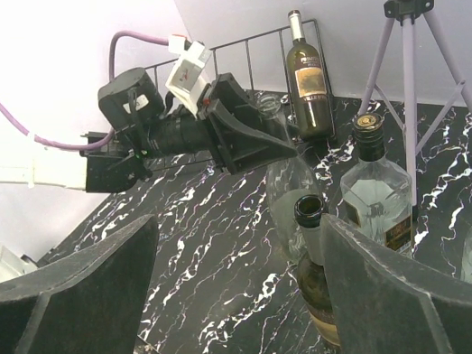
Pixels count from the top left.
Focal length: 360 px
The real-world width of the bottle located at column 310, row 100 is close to seven centimetres.
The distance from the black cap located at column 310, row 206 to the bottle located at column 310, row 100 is forty-nine centimetres.
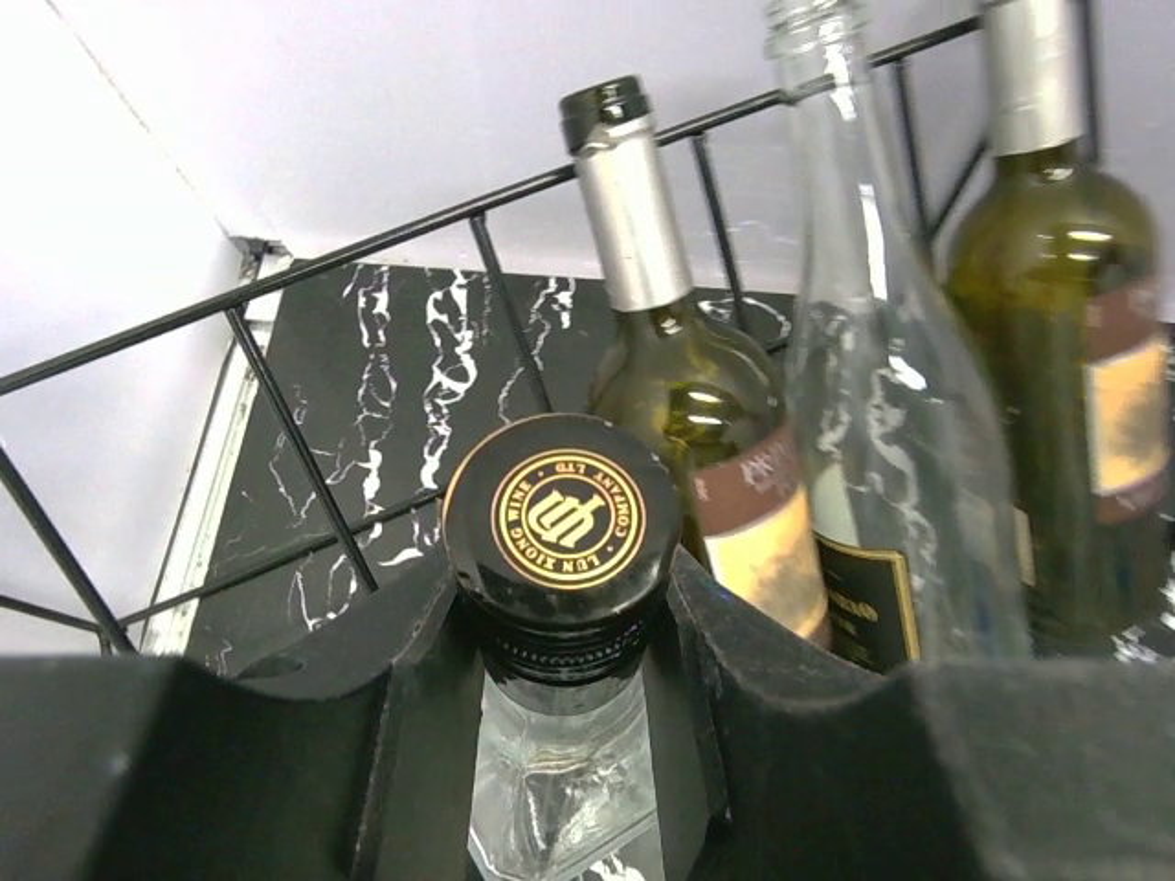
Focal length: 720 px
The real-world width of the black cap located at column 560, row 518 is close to three centimetres.
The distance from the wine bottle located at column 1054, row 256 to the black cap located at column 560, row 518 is twenty-six centimetres.
